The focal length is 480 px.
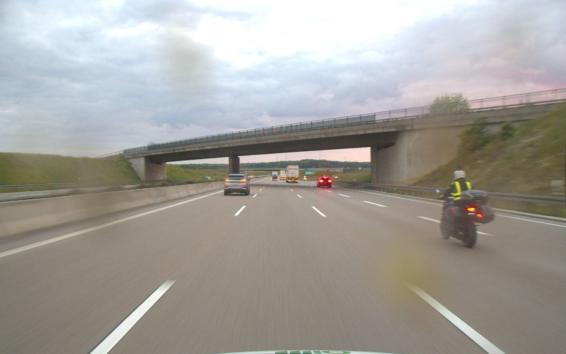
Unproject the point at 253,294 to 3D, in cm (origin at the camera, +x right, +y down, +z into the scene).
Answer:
(-44, 148, 615)

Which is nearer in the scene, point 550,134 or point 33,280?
point 33,280

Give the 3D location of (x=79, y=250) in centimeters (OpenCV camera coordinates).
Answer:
(-412, 145, 945)

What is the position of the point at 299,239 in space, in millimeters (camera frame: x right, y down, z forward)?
(269, 1486, 11313)

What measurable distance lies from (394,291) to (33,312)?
14.2ft

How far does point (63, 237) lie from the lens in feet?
37.3

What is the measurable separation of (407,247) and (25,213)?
9.69 meters

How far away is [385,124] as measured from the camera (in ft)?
176

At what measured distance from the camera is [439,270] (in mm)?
7660

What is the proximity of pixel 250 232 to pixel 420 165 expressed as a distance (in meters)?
41.2

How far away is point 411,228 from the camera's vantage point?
14.0m

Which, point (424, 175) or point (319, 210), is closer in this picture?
point (319, 210)

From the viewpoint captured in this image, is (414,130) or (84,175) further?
(84,175)

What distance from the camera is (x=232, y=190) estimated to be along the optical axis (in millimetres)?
34436

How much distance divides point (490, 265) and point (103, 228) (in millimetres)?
9988

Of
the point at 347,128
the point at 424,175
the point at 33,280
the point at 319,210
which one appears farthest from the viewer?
the point at 347,128

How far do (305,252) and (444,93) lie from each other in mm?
62298

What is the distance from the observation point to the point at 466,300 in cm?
592

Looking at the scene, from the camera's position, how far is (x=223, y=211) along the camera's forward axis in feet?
64.9

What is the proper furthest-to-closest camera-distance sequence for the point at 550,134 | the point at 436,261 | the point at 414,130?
the point at 414,130
the point at 550,134
the point at 436,261

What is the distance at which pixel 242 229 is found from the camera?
1332cm

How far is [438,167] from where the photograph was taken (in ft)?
161

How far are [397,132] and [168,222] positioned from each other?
44.0m
